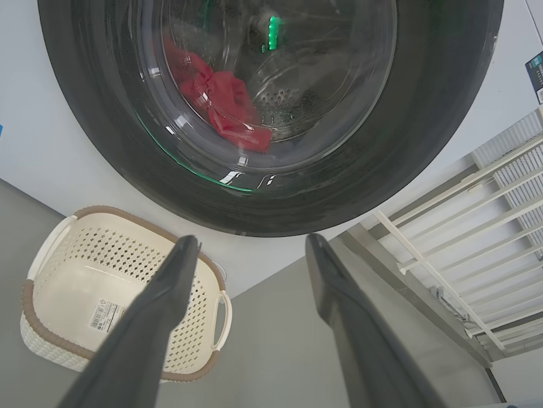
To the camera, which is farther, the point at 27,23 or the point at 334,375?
the point at 334,375

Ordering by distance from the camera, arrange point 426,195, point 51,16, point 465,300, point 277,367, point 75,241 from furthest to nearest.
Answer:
point 465,300, point 426,195, point 277,367, point 75,241, point 51,16

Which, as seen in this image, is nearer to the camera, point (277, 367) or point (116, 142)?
point (116, 142)

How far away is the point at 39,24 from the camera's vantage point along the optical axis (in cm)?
31.1

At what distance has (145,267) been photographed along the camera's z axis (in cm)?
53.4

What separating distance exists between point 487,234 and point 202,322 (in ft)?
6.04

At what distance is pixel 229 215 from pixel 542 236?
2.08m

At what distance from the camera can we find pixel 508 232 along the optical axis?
166.6 cm

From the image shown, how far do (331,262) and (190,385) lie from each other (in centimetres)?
56.3

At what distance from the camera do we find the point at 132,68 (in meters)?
0.34

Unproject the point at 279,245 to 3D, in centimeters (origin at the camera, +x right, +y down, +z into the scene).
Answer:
(1.4, 8.1, 52.4)

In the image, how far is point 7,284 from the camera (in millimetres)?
382

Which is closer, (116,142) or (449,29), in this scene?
(449,29)

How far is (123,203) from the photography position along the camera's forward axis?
0.47m

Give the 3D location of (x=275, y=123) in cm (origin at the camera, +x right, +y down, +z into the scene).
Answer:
(0.7, -13.2, 46.2)

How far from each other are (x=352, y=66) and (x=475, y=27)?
14.0 cm

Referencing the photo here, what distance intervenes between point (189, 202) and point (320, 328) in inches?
29.55

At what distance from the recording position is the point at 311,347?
0.84 metres

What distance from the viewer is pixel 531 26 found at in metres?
0.32

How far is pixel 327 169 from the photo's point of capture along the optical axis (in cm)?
39.1

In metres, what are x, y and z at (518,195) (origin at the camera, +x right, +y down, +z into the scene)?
(1.310, -0.046, 1.514)

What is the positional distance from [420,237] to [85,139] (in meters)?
1.84

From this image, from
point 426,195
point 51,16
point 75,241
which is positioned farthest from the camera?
point 426,195
